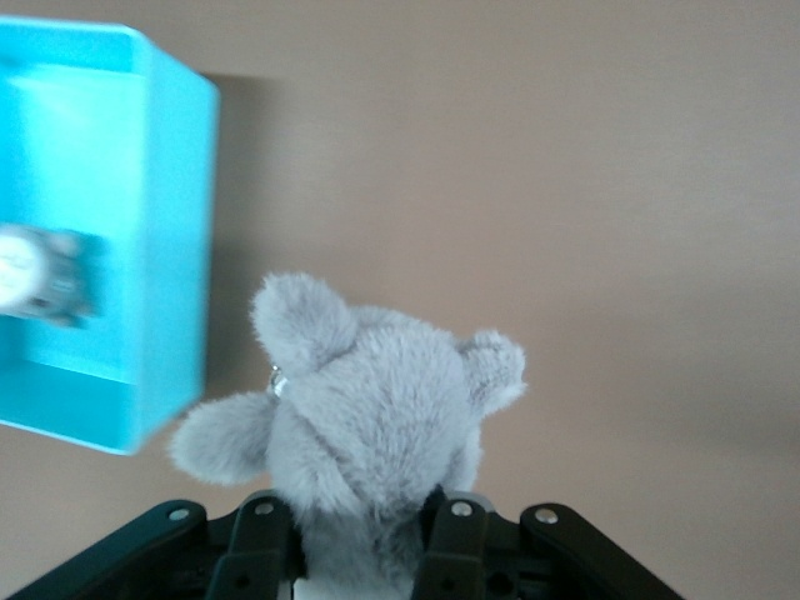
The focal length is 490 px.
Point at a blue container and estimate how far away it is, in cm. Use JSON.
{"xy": [109, 124], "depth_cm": 44.7}
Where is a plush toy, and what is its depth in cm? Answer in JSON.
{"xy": [376, 403], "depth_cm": 13.0}
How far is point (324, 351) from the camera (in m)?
0.14
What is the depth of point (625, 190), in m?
0.38
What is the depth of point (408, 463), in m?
0.12
